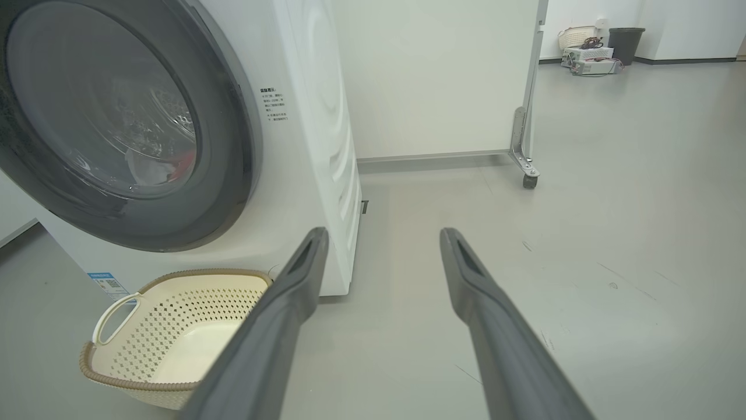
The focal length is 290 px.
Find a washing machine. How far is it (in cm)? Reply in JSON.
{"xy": [177, 149], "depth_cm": 51.0}
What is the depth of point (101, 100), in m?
0.478
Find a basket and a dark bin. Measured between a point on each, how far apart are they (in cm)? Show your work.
Basket: pixel (573, 35), depth ≈ 235.8 cm
Dark bin: pixel (625, 37), depth ≈ 211.2 cm
Offset in the image plane ≈ 29.7 cm
Depth offset = 235.8 − 211.2 = 24.6 cm
Straight-line distance = √(offset in the image plane² + depth offset²) = √(29.7² + 24.6²) = 38.6 cm
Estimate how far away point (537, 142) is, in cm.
129.8
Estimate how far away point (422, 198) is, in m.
1.013
